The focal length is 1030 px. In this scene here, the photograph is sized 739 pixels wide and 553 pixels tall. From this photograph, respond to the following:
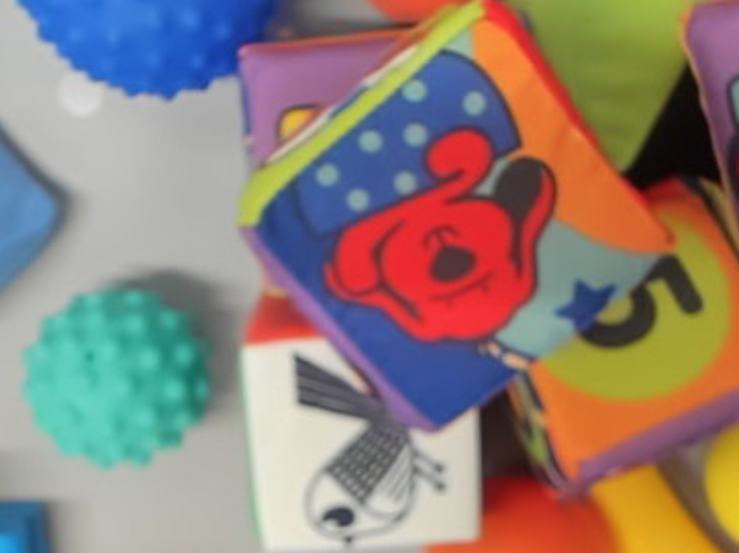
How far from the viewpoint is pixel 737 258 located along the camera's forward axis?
1.112 ft

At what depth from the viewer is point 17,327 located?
16.41 inches

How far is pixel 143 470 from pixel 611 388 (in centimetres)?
20.5

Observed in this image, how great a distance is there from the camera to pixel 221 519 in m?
0.433

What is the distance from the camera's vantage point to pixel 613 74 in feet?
1.053

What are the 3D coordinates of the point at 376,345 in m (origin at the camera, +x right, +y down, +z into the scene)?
(0.002, 0.017, 0.255)

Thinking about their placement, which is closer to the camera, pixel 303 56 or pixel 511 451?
pixel 303 56

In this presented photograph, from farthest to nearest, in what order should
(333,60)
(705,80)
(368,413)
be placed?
(368,413) > (333,60) > (705,80)

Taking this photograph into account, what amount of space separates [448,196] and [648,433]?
0.124m

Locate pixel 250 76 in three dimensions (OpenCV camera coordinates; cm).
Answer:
(-3.7, -6.1, 32.3)

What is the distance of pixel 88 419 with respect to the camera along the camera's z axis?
0.360 metres

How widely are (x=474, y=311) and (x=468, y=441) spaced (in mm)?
107

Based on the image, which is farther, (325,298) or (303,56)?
(303,56)

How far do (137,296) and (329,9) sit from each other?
0.419 ft

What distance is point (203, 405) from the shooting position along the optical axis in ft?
1.257

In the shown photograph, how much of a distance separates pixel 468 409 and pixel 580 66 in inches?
4.83

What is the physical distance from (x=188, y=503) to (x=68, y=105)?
16.8 cm

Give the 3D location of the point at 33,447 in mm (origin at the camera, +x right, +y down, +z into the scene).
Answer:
(-140, 71, 427)

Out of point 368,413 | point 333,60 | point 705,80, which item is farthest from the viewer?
point 368,413

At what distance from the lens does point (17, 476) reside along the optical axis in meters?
0.430

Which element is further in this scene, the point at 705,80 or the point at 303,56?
the point at 303,56

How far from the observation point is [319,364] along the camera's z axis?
1.115 feet

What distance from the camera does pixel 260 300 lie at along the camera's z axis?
0.384m
